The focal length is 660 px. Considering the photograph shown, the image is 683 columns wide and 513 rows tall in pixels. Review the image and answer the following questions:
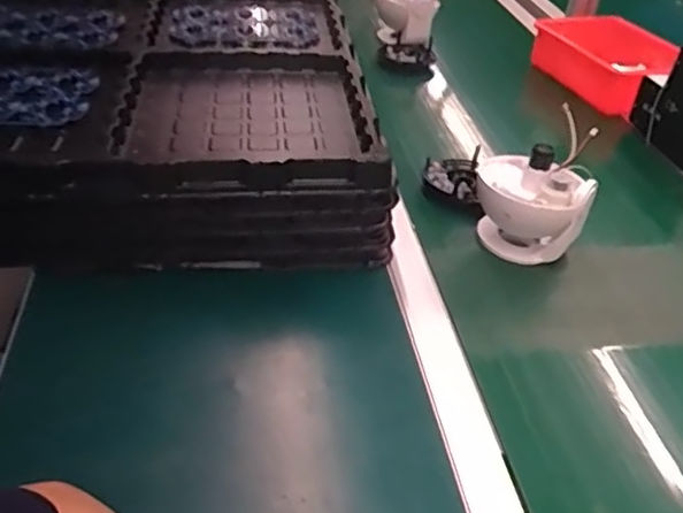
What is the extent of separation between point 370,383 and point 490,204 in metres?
0.250

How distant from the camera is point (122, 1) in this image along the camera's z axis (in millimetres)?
927

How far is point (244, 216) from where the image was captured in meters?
0.618

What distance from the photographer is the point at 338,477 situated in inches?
18.92

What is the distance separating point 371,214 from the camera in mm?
636

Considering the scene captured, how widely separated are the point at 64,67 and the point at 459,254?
50.1 cm

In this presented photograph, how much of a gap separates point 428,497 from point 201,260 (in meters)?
0.314

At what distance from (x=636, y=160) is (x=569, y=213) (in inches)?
14.67

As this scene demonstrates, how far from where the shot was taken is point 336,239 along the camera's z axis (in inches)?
25.55

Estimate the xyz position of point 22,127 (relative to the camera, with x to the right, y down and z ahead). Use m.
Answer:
(-0.324, -0.131, 0.667)

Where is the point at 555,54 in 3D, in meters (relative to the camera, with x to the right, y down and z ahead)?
(0.370, -0.348, 1.135)

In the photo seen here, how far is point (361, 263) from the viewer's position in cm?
67.2

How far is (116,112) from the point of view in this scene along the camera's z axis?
26.52 inches

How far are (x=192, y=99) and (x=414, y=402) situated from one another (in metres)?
0.438

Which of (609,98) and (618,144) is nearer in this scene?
(618,144)

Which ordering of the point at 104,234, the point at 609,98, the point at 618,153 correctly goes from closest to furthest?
the point at 104,234
the point at 618,153
the point at 609,98

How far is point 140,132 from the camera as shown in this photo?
69.2cm

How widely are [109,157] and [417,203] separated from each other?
398 mm

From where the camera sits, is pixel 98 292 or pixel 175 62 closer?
pixel 98 292

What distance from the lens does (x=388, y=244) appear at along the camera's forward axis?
66.7 centimetres

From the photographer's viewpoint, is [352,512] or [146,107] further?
[146,107]

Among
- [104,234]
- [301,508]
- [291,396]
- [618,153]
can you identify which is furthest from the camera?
[618,153]

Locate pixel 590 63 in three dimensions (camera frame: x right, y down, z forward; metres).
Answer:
(0.417, -0.323, 1.102)
